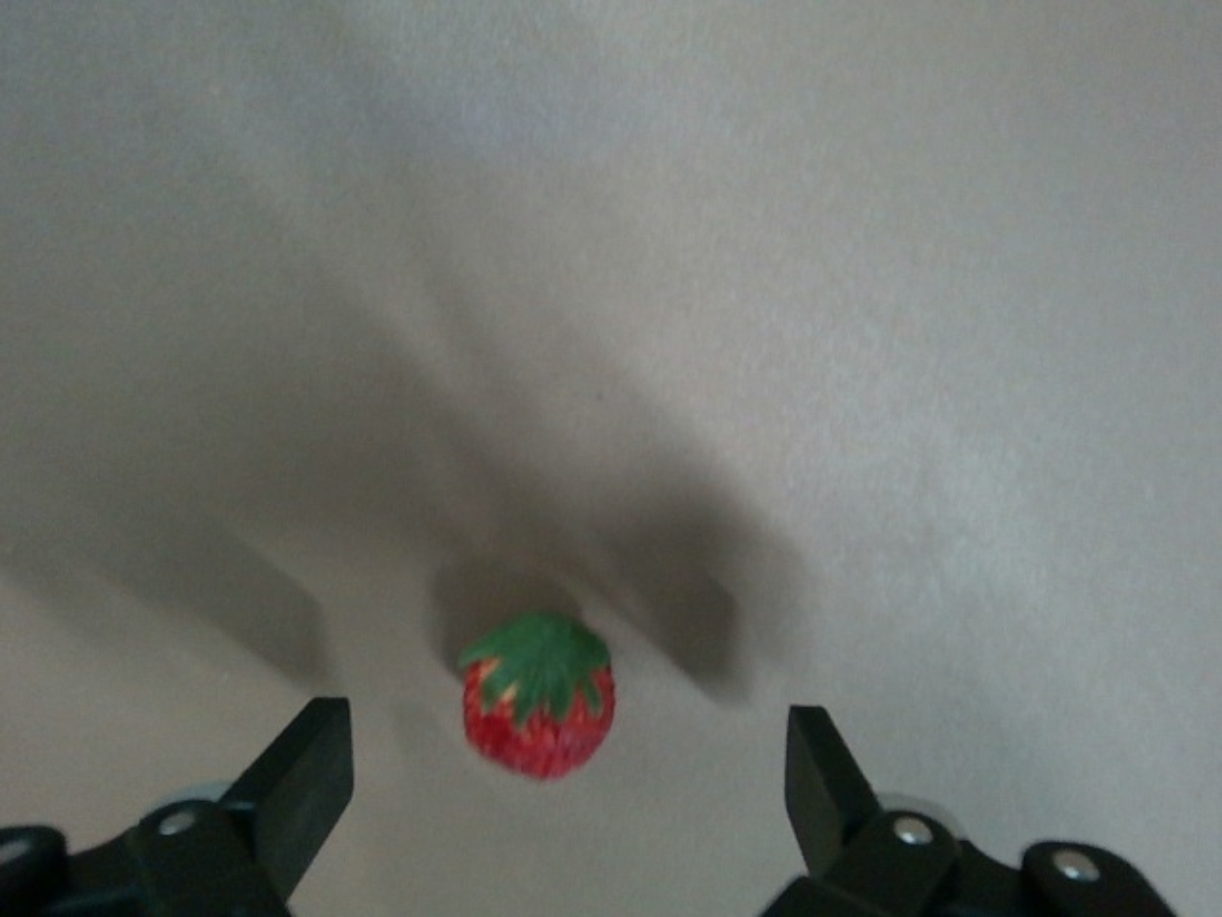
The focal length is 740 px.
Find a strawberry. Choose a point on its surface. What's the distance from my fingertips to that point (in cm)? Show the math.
Where the fingertips would meet: pixel (570, 746), depth ≈ 16.4 cm
Strawberry: pixel (541, 686), depth ≈ 13.9 cm
Ahead = object depth - fingertip depth = 13.9 - 16.4 = -2.5 cm
Right of the fingertips ≈ -0.4 cm
Down from the fingertips ≈ -2.1 cm
Total distance = √(ahead² + right² + down²) = √((-2.5)² + (-0.4)² + (-2.1)²) = 3.3 cm
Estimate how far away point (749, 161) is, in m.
0.134
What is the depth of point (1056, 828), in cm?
17.5
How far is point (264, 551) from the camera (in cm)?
15.4
